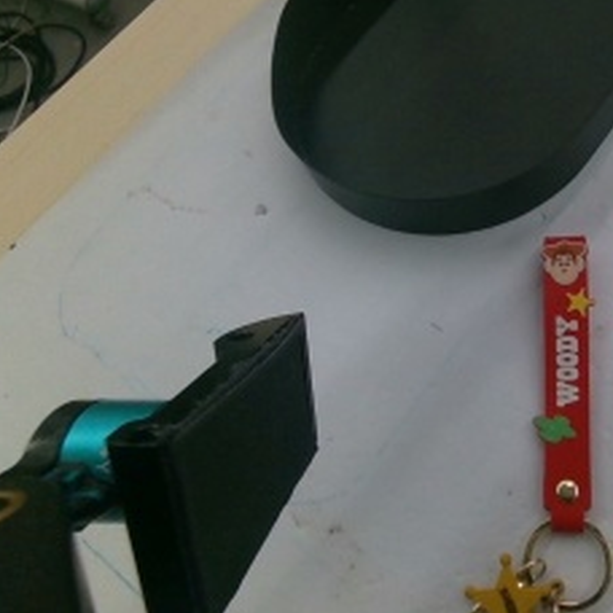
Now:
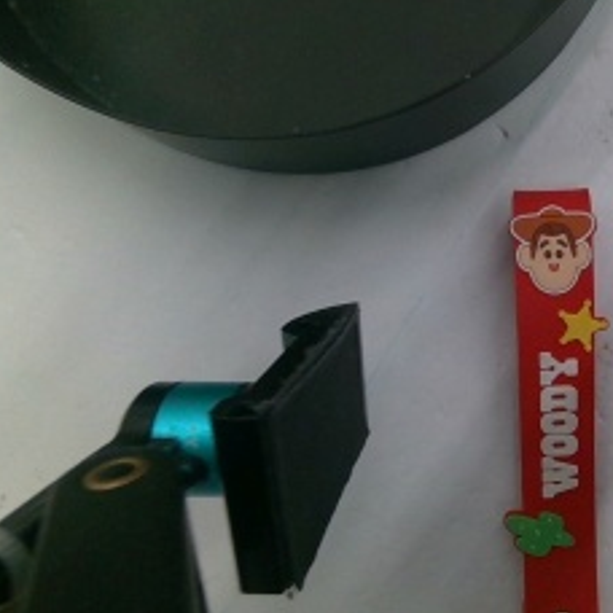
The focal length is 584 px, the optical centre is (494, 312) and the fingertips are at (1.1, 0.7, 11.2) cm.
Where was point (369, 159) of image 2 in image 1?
[464, 224]
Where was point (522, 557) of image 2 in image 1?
[543, 444]
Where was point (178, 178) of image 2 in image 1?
[361, 244]
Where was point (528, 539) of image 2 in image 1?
[547, 432]
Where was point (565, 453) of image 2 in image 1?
[571, 378]
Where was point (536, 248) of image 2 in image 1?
[554, 261]
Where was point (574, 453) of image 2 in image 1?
[576, 379]
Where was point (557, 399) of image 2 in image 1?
[566, 344]
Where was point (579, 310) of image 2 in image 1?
[578, 293]
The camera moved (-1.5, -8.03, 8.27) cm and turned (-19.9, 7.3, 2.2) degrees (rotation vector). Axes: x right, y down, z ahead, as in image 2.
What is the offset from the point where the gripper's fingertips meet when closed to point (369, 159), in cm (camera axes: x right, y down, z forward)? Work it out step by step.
Match in image 1: (464, 224)
Lens distortion: small
With the camera's turn undone = (464, 224) rotated by (19.9, -7.3, -2.2) degrees = (371, -5)
Disparity in y = -5 - 159 = -164 px
Pixels from centre = -5 - 312 = -317 px
Depth = (focal length * move down - pixels from centre * move ahead) / disparity = (584 * (-8.03) - (-317) * 8.27) / (-164) = (-4689.52 - (-2621.59)) / (-164) = -2067.93 / (-164) = 12.6 cm
Right of the camera = (x - centre x) * depth / focal length = (369 - 494) * 12.6 / 584 = -2.7 cm
Down from the camera = (y - centre y) * depth / focal length = (159 - 312) * 12.6 / 584 = -3.3 cm
From the fingertips = (right, down, depth) - fingertips = (-2.7, -3.3, 12.6) - (1.1, 0.7, 11.2) = (-3.8, -4.0, 1.4) cm
Is that point where the fingertips would close? no
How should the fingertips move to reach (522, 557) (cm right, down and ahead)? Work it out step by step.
Match in image 1: (543, 444)
Lens distortion: small
With the camera's turn undone = (543, 444) rotated by (19.9, -7.3, -2.2) degrees = (469, 238)
Disparity in y = 238 - 557 = -319 px
Pixels from centre = 238 - 312 = -74 px
Depth = (focal length * move down - pixels from centre * move ahead) / disparity = (584 * (-8.03) - (-74) * 8.27) / (-319) = (-4689.52 - (-611.98)) / (-319) = -4077.54 / (-319) = 12.8 cm
Right of the camera = (x - centre x) * depth / focal length = (522 - 494) * 12.8 / 584 = 0.6 cm
Down from the camera = (y - centre y) * depth / focal length = (557 - 312) * 12.8 / 584 = 5.4 cm
From the fingertips = (right, down, depth) - fingertips = (0.6, 5.4, 12.8) - (1.1, 0.7, 11.2) = (-0.5, 4.7, 1.6) cm
Is that point where the fingertips would close? no
